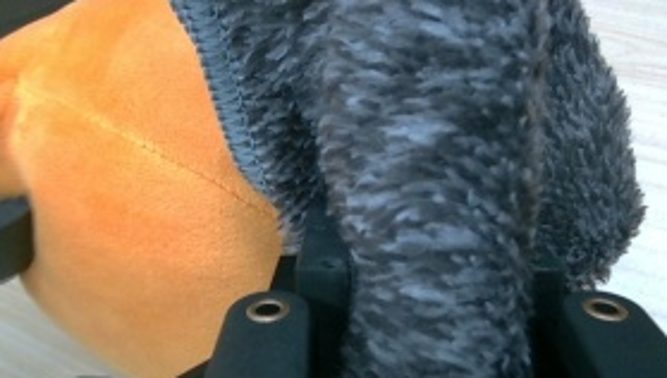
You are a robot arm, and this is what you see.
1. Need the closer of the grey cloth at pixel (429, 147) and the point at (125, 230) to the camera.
The grey cloth at pixel (429, 147)
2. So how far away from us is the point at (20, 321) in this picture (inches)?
8.9 inches
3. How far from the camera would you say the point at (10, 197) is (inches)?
4.1 inches
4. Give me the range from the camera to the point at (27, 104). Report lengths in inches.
4.2 inches
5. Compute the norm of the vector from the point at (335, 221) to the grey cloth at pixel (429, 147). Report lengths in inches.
0.8 inches
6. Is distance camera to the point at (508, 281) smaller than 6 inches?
Yes
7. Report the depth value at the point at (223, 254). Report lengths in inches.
3.9 inches
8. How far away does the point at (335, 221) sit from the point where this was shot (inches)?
3.2 inches
